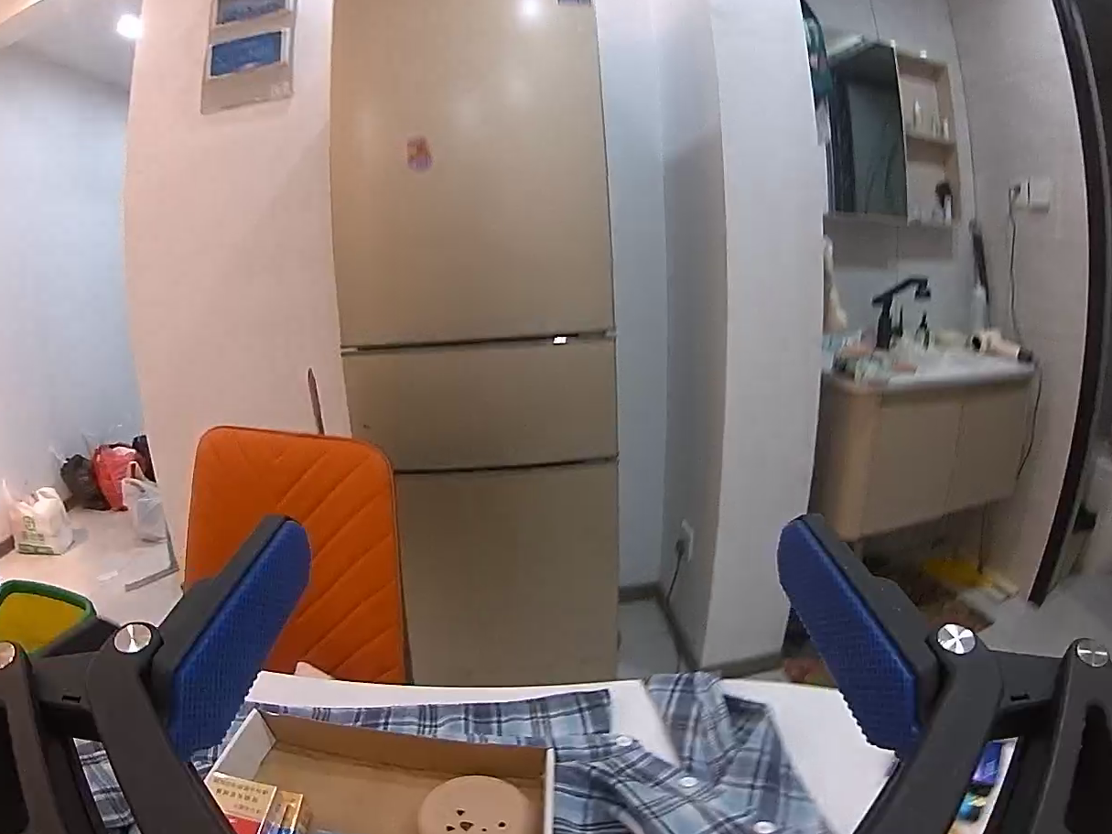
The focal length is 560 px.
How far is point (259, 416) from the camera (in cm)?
151.0
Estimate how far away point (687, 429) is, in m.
1.405
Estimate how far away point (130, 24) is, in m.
1.752
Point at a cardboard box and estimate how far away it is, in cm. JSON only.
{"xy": [365, 784], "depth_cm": 31.5}
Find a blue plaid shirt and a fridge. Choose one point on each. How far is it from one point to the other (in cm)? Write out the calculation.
Blue plaid shirt: at (630, 808), depth ≈ 27.9 cm
Fridge: at (472, 246), depth ≈ 98.3 cm
Gap across the image ≈ 52.4 cm
Depth gap = 98.3 − 27.9 = 70.4 cm
Straight-line distance = √(gap across the image² + depth gap²) = √(52.4² + 70.4²) = 87.8 cm
